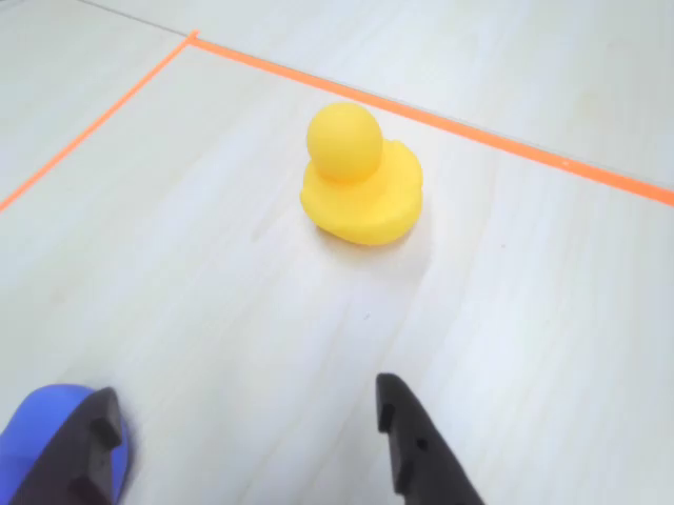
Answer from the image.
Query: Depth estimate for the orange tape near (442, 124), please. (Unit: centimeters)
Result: Maybe 22.8 centimeters.
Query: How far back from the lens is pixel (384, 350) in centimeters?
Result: It's roughly 16.0 centimeters from the lens.
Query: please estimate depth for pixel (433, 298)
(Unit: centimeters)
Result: About 17.0 centimeters from the camera.
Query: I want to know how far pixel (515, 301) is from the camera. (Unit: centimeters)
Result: Estimated at 16.2 centimeters.
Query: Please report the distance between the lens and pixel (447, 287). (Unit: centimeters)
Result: 17.2 centimeters.
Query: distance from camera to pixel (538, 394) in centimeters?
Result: Around 13.8 centimeters.
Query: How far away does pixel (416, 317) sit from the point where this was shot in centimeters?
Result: Roughly 16.7 centimeters.
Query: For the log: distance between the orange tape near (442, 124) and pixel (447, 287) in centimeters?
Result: Approximately 11.6 centimeters.
